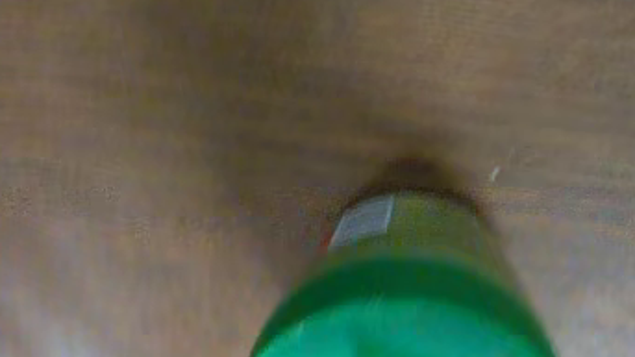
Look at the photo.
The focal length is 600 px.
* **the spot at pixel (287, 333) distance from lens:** 10.2 cm
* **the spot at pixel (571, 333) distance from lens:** 17.8 cm
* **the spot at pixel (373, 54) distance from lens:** 17.5 cm
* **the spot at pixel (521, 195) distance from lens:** 17.4 cm
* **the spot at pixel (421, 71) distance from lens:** 17.3 cm
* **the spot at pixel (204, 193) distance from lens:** 19.1 cm
